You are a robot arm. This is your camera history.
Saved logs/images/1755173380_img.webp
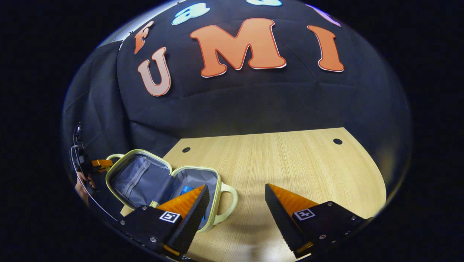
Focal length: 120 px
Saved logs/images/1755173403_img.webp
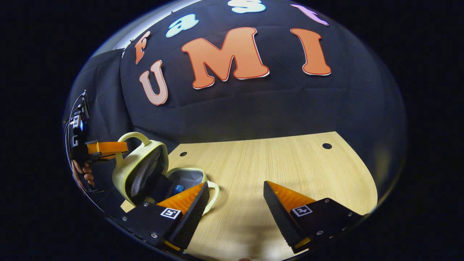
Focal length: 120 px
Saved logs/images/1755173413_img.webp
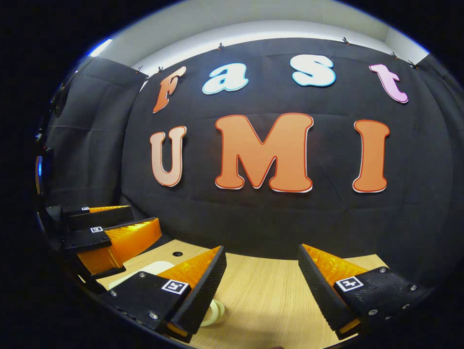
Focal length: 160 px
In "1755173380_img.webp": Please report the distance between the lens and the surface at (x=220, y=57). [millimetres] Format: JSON {"answer_mm": 410}
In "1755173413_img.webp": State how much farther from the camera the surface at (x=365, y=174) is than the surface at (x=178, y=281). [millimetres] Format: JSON {"answer_mm": 316}
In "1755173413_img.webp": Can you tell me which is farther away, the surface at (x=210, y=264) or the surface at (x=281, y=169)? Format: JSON {"answer": "surface at (x=281, y=169)"}
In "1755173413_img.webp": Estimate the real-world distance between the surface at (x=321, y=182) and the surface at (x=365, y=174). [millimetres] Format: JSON {"answer_mm": 176}
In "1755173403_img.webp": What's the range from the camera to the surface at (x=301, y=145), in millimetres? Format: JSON {"answer_mm": 527}
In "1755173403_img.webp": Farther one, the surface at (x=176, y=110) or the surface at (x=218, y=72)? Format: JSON {"answer": "surface at (x=176, y=110)"}
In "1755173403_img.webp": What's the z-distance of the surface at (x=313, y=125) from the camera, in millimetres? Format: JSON {"answer_mm": 522}
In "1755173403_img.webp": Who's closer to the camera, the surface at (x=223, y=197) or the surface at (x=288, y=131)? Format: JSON {"answer": "surface at (x=223, y=197)"}
